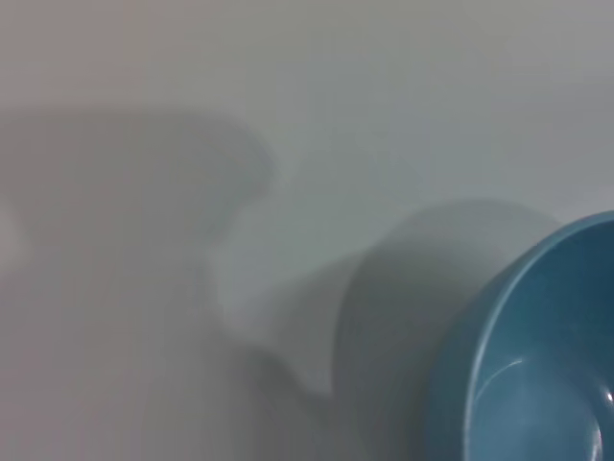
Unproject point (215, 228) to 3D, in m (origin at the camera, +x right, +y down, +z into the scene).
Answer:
(-0.032, -0.002, 0.216)

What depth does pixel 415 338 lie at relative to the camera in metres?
0.227

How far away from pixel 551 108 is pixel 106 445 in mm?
234

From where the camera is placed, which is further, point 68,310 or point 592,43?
point 592,43

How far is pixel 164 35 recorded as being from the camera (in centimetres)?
23.1

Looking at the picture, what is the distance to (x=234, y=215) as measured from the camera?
0.219 metres

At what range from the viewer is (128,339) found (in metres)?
0.198

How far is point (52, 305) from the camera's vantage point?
195mm

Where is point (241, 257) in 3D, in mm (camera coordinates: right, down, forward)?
(-22, 9, 216)

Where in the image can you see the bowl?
(537,355)

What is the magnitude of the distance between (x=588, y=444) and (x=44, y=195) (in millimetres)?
220

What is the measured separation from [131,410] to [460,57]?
20.2 cm

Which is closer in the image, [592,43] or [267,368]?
[267,368]

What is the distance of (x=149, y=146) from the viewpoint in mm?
218

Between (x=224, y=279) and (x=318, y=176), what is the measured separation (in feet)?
0.186

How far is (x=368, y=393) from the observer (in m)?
0.216

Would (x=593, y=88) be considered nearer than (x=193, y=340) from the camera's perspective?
No

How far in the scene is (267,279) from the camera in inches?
8.50
